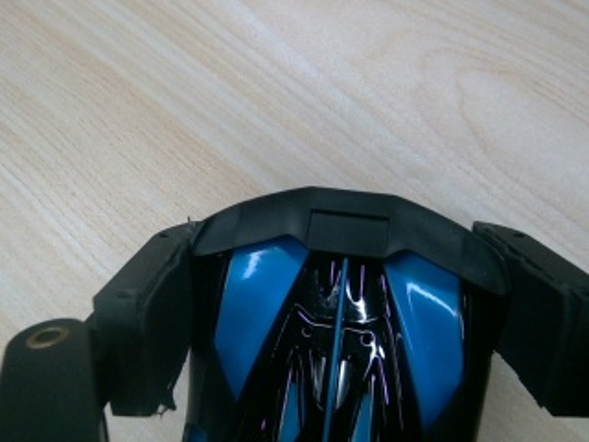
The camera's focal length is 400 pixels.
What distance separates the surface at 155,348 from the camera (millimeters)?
67 mm.

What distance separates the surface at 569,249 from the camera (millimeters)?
112 mm.

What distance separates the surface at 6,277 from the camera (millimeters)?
129 mm.

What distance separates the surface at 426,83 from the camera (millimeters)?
129 mm.

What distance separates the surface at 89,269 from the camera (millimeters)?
126 mm.

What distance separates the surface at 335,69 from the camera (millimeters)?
133 mm.

